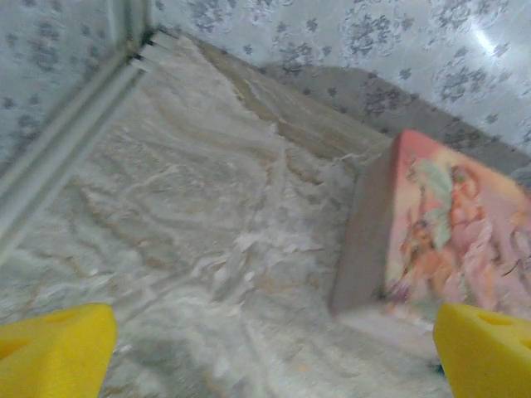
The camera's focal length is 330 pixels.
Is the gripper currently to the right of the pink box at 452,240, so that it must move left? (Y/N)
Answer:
N
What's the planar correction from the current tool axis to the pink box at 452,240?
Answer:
right by 14.6 cm, down by 7.2 cm
